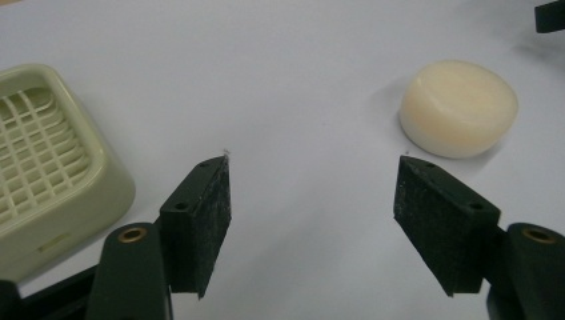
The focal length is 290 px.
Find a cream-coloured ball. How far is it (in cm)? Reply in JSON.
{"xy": [460, 102], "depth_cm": 17.3}
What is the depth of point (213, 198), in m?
0.08
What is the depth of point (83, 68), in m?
0.24
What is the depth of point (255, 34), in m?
0.27
